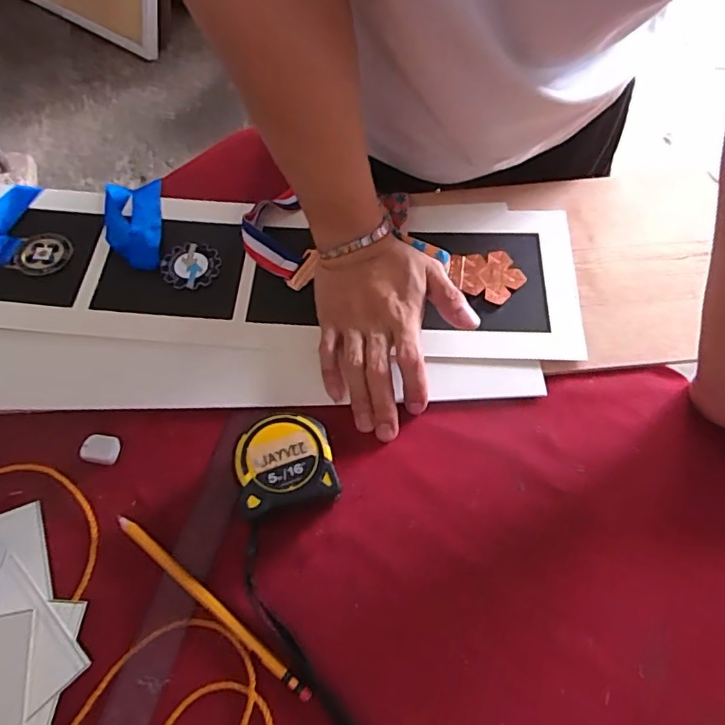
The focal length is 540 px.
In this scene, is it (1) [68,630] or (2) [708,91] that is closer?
(1) [68,630]

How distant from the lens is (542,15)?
232mm

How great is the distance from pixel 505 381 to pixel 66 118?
5.911 feet

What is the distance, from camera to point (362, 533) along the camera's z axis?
0.378 m

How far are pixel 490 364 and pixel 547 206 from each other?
0.171 metres

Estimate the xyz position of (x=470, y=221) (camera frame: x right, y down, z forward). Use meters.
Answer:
(0.099, -0.130, 0.499)

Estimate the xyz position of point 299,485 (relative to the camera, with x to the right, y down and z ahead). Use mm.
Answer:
(-41, 81, 355)

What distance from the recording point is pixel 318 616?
351 millimetres

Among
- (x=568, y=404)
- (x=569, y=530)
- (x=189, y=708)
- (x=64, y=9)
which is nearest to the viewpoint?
(x=189, y=708)

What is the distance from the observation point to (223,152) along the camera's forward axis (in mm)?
546

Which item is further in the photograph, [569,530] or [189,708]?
[569,530]

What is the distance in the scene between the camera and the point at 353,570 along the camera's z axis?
0.366 m

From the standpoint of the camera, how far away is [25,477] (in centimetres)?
38.5

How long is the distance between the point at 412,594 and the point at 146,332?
0.284 meters

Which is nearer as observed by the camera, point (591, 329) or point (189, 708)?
point (189, 708)

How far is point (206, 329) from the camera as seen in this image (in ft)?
1.454

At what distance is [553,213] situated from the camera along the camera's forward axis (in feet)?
1.604

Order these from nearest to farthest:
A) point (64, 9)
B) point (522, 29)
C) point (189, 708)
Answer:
1. point (522, 29)
2. point (189, 708)
3. point (64, 9)

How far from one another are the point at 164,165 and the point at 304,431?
4.861ft

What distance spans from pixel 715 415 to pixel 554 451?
11.1cm

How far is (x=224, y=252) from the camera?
1.566ft

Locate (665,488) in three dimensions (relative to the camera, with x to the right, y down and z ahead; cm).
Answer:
(21.7, 9.0, 38.9)

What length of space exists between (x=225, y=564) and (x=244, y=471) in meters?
0.064
